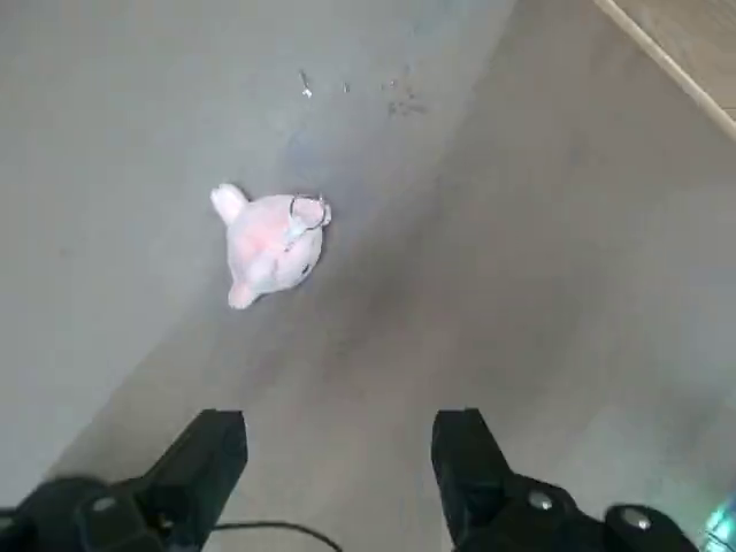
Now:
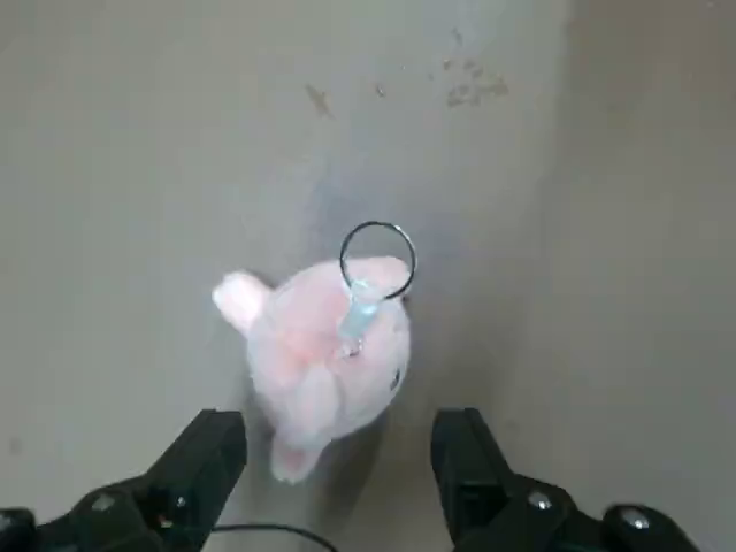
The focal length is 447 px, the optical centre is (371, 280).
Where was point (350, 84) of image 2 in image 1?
[328, 78]
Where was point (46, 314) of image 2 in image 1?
[98, 177]
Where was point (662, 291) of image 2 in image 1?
[479, 262]
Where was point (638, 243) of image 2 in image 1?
[475, 230]
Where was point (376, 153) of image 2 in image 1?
[333, 130]
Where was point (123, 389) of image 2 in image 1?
[141, 236]
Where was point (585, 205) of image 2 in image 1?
[451, 199]
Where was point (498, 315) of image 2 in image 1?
[379, 251]
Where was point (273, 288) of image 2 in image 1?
[249, 201]
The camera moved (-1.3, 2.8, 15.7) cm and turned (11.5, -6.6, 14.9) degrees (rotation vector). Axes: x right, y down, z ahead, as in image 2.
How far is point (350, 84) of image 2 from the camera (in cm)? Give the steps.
Match in image 1: (328, 78)
Lens distortion: small
Without the rotation = (328, 78) rotated by (-11.5, 6.6, -14.9) degrees = (345, 189)
Parallax in y = 189 - 84 = 105 px
Pixels from centre = 189 - 280 = -91 px
Depth = (focal length * move down - pixels from centre * move ahead) / parallax = (447 * 2.8 - (-91) * 15.7) / 105 = (1251.6 - (-1428.7)) / 105 = 2680.3 / 105 = 25.5 cm
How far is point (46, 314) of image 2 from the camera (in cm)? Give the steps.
Match in image 1: (98, 177)
Lens distortion: small
Without the rotation = (98, 177) rotated by (-11.5, 6.6, -14.9) degrees = (162, 333)
Parallax in x = 162 - 46 = 116 px
Pixels from centre = 162 - 371 = -209 px
Depth = (focal length * move right - pixels from centre * move ahead) / parallax = (447 * (-1.3) - (-209) * 15.7) / 116 = (-581.1 - (-3281.3)) / 116 = 2700.2 / 116 = 23.3 cm
